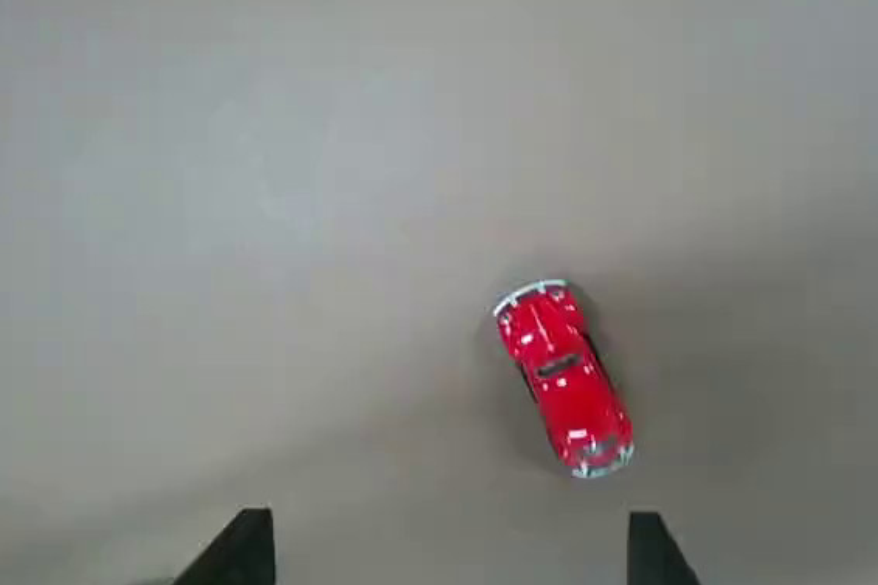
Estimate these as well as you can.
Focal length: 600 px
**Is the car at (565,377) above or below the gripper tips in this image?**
above

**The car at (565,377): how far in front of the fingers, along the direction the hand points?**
6.5 in

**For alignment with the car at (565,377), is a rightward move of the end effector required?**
yes

